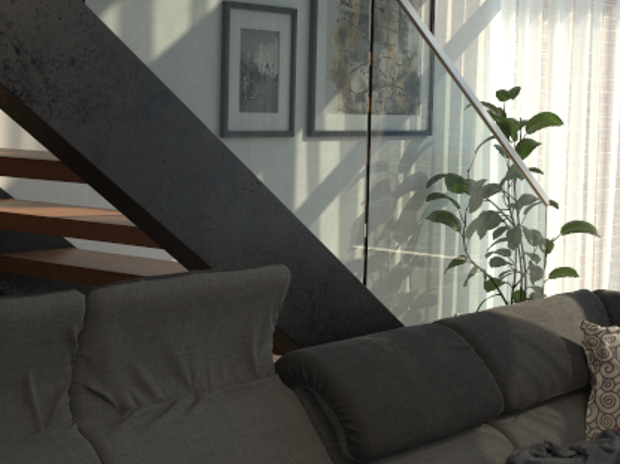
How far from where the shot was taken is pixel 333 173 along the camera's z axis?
362cm

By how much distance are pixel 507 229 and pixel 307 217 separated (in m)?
1.05

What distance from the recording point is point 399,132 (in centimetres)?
385

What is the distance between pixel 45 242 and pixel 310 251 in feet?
3.94

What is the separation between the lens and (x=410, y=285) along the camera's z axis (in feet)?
13.0

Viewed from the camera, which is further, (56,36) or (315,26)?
(315,26)

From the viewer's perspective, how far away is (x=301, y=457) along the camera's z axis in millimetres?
3093

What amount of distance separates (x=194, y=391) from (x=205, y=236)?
383mm

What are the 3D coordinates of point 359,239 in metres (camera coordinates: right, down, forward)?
(0.14, 0.02, 3.74)

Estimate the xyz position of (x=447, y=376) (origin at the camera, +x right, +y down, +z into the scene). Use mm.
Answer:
(362, 381, 3474)

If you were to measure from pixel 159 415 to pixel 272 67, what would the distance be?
0.98 m

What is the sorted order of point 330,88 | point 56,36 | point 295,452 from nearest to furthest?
point 56,36 → point 295,452 → point 330,88

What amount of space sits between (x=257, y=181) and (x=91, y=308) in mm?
718

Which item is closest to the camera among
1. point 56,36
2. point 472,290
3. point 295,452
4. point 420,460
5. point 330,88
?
point 56,36

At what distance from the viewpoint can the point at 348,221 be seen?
3693mm

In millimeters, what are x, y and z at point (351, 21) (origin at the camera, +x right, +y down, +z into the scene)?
(116, -578, 3630)

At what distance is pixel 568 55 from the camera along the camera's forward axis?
6056 millimetres

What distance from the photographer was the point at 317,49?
11.6 feet

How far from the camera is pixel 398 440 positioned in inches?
127

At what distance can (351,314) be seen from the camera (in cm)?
367

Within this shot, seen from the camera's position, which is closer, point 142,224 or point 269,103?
point 142,224

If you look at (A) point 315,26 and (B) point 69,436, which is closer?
(B) point 69,436

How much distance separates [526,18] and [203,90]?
3318mm
